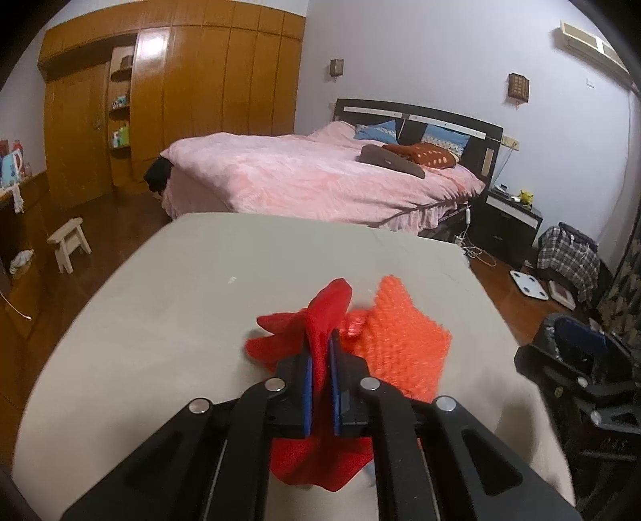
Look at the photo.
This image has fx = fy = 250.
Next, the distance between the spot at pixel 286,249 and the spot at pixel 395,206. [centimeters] The direct distance between the spot at pixel 286,249 and the spot at pixel 395,206 works out to 59.6 centimeters.
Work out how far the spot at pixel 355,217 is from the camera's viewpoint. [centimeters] The distance from the camera to the spot at pixel 355,217 is 69.1 centimeters.
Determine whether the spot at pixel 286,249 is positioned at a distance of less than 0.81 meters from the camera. yes
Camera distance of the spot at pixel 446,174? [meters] The range from the camera to the spot at pixel 446,174 is 1.287 meters.
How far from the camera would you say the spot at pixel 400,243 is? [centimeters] Along the camera's viewing axis, the spot at pixel 400,243 is 41.9 centimeters out.
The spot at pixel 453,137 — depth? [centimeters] The spot at pixel 453,137 lies at roughly 164.3 centimeters from the camera.
